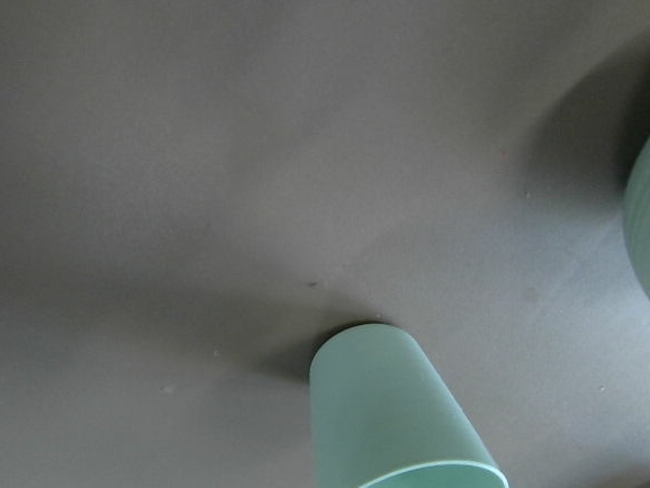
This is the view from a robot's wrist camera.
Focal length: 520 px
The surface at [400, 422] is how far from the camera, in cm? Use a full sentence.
The distance from the camera to the surface at [400, 422] is 19.5 centimetres.
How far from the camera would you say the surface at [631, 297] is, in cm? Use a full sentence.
Seen from the camera, the surface at [631, 297] lies at a depth of 27.9 centimetres.
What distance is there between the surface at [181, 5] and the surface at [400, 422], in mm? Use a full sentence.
Measured point to point, the surface at [181, 5] and the surface at [400, 422] are 163 millimetres apart.
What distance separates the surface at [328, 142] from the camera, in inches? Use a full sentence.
From the viewpoint of this photo, the surface at [328, 142] is 7.7 inches away.
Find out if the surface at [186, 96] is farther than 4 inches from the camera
yes
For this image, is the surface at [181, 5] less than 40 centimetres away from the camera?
yes
